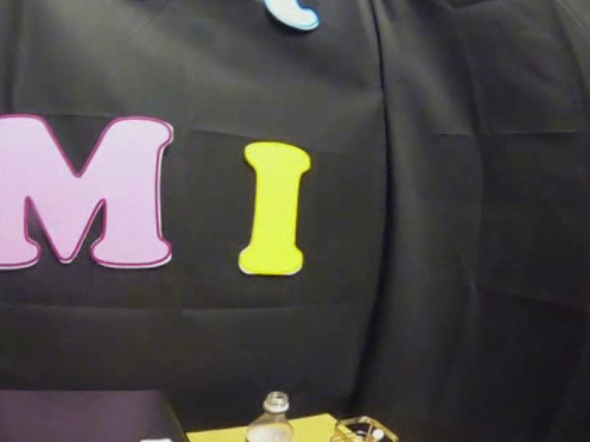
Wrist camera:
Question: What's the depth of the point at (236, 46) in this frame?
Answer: 99.8 centimeters.

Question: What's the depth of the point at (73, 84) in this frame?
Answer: 76.4 centimeters.

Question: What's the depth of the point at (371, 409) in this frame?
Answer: 116.1 centimeters.

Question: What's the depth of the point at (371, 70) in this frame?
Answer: 126.6 centimeters.

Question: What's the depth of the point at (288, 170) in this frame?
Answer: 102.3 centimeters.

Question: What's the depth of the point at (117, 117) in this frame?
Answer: 80.9 centimeters.

